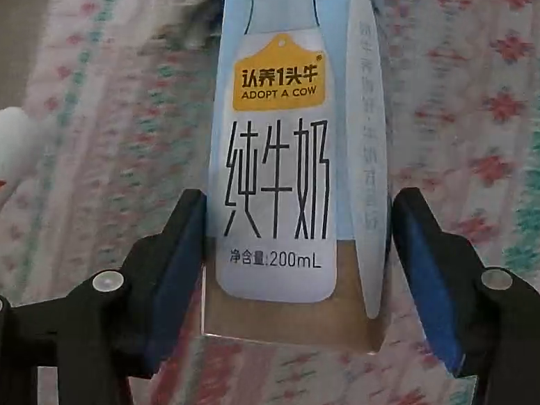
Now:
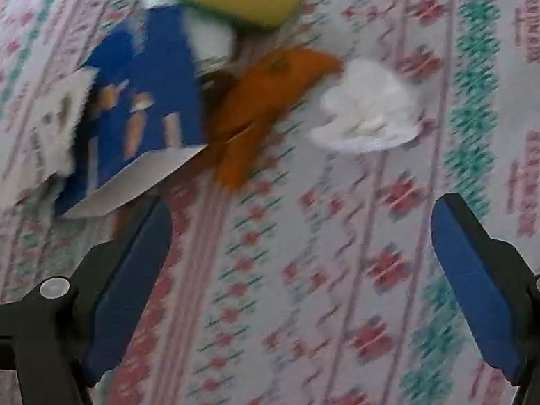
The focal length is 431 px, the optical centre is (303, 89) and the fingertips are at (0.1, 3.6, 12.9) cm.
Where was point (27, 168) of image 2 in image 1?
[164, 8]
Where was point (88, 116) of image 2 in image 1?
out of view
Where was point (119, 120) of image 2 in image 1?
out of view
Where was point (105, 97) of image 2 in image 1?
out of view
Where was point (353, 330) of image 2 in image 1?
[488, 96]
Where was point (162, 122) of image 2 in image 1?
out of view
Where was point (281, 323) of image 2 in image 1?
[429, 96]
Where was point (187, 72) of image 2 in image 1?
out of view
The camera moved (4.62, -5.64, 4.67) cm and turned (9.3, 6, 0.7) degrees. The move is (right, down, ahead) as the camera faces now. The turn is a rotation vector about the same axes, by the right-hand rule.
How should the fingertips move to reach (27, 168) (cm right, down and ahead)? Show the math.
Match in image 1: (164, 8)
Lens distortion: too large to triangulate
Depth ≈ 21.3 cm
Right of the camera ≈ -16.3 cm
Down from the camera ≈ 4.6 cm
From the fingertips = (right, down, depth) − fingertips = (-16.3, 4.6, 21.3) − (0.1, 3.6, 12.9) = (-16.4, 1.0, 8.4) cm
Would closing now pinch that exact spot? no
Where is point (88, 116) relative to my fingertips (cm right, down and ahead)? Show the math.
Match in image 1: out of view, so can't triangulate
Depth ≈ 18.8 cm
Right of the camera ≈ -10.3 cm
Down from the camera ≈ 1.3 cm
From the fingertips = (right, down, depth) − fingertips = (-10.3, 1.3, 18.8) − (0.1, 3.6, 12.9) = (-10.4, -2.3, 5.9) cm
Would closing now pinch that exact spot? no
